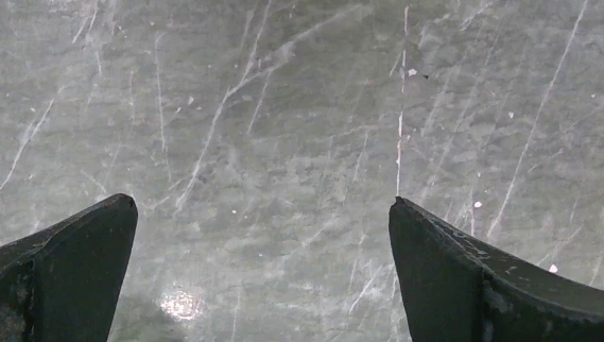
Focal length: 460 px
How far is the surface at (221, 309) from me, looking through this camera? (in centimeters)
39.6 cm
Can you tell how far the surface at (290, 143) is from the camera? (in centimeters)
40.6 cm
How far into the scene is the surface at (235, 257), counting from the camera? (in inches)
15.7 in
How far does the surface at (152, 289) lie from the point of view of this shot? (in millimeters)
382 mm
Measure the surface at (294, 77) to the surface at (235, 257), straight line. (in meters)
0.166 m
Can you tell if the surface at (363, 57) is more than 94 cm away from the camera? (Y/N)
N
